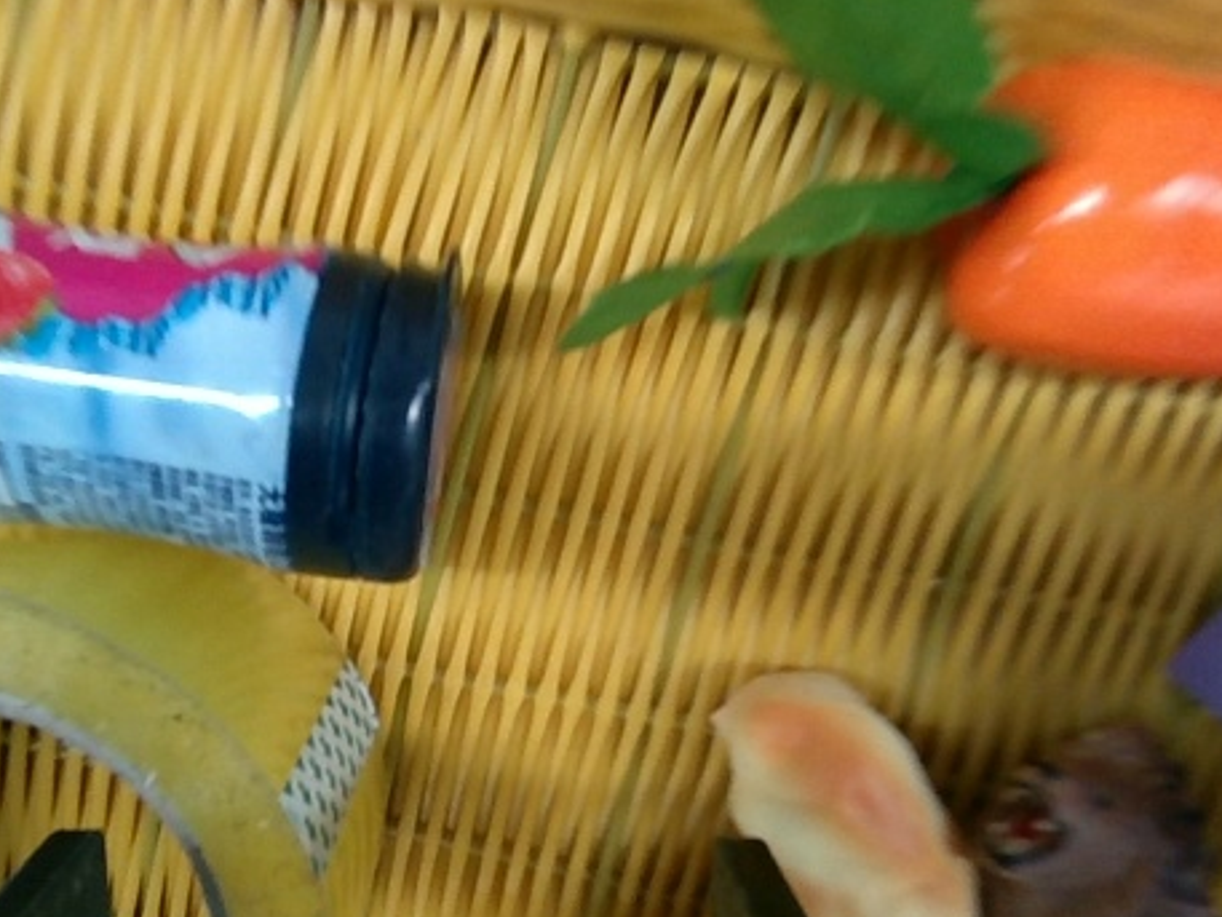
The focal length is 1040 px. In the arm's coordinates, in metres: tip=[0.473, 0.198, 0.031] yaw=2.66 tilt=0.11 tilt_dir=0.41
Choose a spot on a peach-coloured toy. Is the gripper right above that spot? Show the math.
Peach-coloured toy: at (832, 830)
Where the gripper would land: (440, 769)
Offset right in the picture ≈ 0.065 m
Offset up in the picture ≈ 0.003 m
Picture right, in the arm's axes = (cos(yaw), sin(yaw)) = (cos(2.66), sin(2.66)) = (-0.886, 0.463)
Picture up, in the arm's axes = (-sin(yaw), cos(yaw)) = (-0.463, -0.886)
Move = offset right · picture right + offset up · picture up = 0.065 · (-0.886, 0.463) + 0.003 · (-0.463, -0.886) = (-0.059, 0.027) m
Goal = tip + move = (0.473, 0.198) + (-0.059, 0.027) = (0.414, 0.225) m
Distance to move = √((-0.059)² + 0.027²) = 0.065 m
Lined up (within 0.02 m)? 0.065 ≥ 0.02, so no
